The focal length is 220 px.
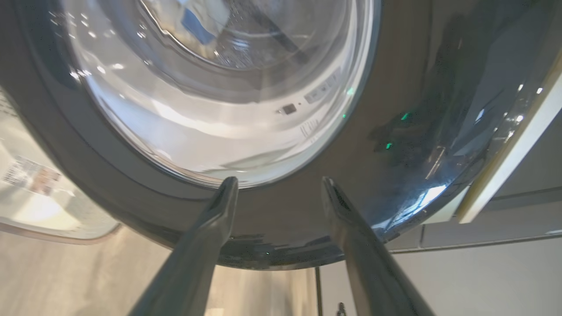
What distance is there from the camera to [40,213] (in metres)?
0.383
